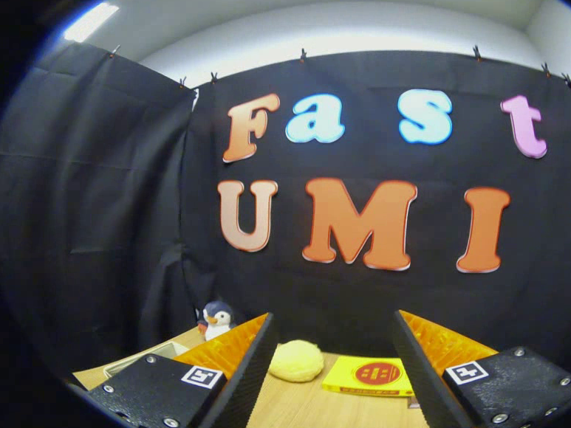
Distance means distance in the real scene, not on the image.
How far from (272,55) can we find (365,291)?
1.442 metres

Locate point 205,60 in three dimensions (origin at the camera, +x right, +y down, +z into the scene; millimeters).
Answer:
(-702, -1341, 1443)

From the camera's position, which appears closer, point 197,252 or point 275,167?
point 275,167

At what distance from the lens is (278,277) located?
89.0cm

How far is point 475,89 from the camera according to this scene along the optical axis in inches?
22.25

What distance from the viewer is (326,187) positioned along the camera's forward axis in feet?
2.648

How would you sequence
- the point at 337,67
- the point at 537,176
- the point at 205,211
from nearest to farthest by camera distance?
1. the point at 537,176
2. the point at 337,67
3. the point at 205,211

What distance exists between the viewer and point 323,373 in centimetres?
57.9

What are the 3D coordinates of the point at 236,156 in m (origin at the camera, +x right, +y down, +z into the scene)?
(-0.224, -0.290, 1.037)

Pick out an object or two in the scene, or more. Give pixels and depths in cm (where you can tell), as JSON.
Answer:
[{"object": "booth wall", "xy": [99, 200]}, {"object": "toy penguin", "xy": [218, 320], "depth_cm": 68.0}, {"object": "yellow box", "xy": [370, 375], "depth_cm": 49.0}]

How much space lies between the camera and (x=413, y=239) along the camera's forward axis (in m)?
0.663

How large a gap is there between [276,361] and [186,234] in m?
0.835

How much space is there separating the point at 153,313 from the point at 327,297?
845mm

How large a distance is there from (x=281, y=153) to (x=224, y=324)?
2.388 ft

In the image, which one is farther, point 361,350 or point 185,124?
point 185,124

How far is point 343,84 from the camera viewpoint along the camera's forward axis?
81.6 centimetres

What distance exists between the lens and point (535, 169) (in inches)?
18.24

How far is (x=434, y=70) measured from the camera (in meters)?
0.640
